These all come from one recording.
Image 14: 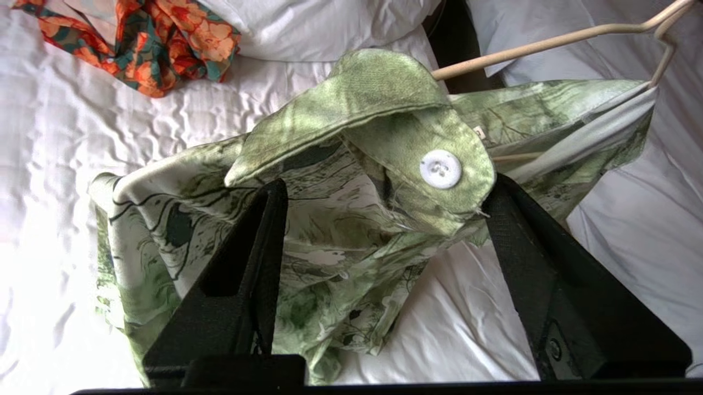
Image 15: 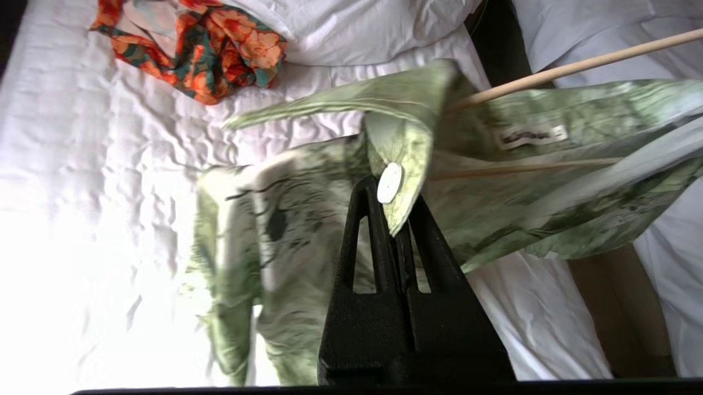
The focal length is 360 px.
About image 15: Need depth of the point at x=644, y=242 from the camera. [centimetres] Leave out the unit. 116.2
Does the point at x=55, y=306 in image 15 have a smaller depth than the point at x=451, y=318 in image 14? yes
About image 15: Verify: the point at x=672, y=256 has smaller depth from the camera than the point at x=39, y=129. no
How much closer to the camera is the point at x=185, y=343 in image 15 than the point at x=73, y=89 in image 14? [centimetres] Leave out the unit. 13.2
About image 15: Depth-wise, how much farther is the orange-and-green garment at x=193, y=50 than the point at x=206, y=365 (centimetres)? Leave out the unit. 20.7
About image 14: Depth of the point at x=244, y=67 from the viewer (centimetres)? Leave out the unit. 86.3
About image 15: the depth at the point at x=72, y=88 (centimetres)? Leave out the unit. 75.3
